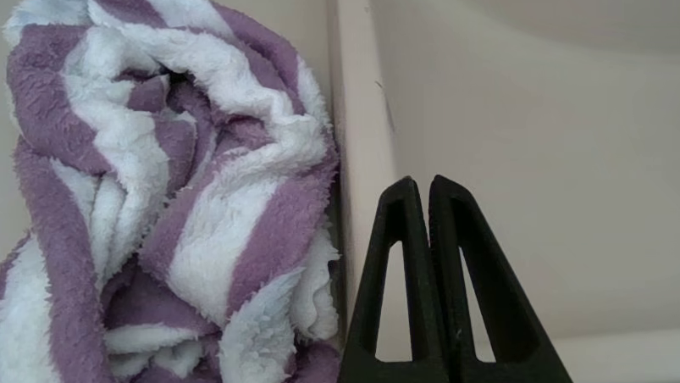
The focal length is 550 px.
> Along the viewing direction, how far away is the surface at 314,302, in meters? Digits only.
0.169
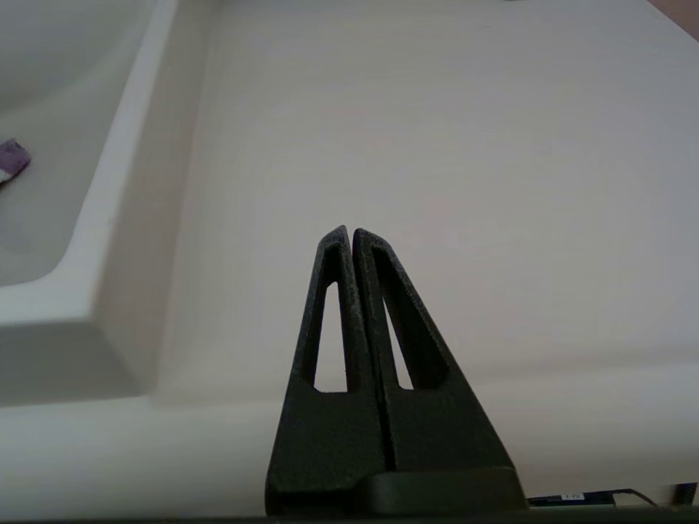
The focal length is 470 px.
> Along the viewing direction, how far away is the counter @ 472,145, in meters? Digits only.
0.288
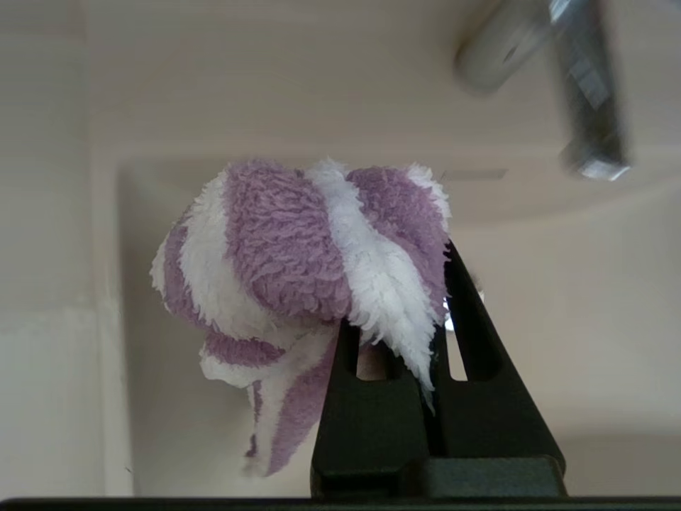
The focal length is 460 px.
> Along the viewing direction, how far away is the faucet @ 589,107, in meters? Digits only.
0.261
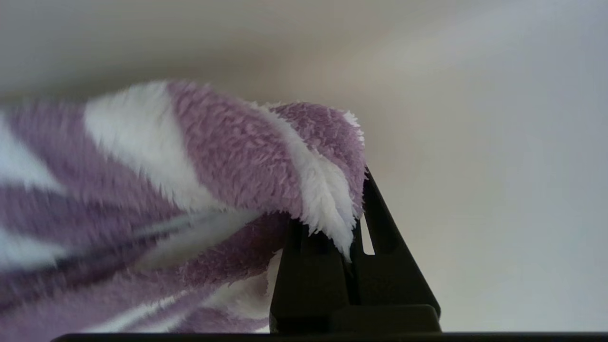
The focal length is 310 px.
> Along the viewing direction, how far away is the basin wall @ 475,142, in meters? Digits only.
0.165
